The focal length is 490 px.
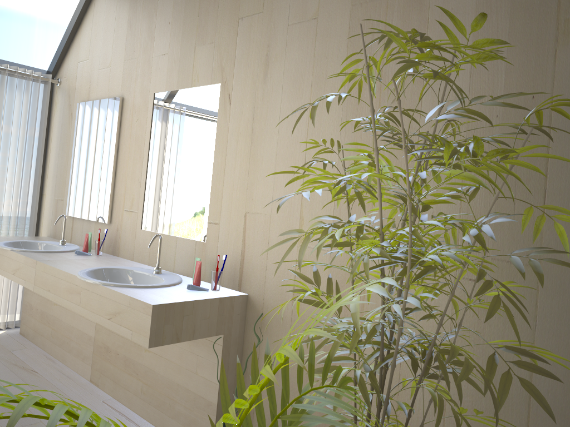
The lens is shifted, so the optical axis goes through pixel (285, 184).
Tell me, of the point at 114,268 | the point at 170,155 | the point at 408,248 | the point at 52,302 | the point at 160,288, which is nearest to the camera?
the point at 408,248

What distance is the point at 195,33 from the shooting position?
2.86 m

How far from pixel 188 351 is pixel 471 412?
1.37m

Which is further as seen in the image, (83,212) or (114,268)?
(83,212)

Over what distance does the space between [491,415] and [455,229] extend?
75 cm

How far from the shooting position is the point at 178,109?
2.92 m

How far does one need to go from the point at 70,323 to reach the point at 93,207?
80 centimetres

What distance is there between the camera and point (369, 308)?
1926 mm

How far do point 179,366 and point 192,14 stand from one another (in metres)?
1.97

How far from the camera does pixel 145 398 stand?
2.67 meters

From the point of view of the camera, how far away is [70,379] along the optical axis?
10.2 ft

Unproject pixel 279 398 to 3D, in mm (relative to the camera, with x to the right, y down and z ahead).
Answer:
(-26, 961, 2199)

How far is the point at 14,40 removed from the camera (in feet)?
41.6

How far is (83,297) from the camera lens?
240cm

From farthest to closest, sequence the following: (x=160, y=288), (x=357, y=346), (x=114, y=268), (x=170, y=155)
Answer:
(x=170, y=155), (x=114, y=268), (x=160, y=288), (x=357, y=346)

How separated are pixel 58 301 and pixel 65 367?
3.18ft

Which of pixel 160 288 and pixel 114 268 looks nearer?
pixel 160 288

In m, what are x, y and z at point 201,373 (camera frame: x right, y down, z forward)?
(-0.40, 0.91, 2.37)

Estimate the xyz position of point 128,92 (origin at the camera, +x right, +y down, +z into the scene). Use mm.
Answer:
(-1059, -622, 3332)

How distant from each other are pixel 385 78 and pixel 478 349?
1054mm

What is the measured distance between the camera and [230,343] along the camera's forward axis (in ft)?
7.61

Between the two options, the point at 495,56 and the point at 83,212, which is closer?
the point at 495,56

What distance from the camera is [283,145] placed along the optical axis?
231cm
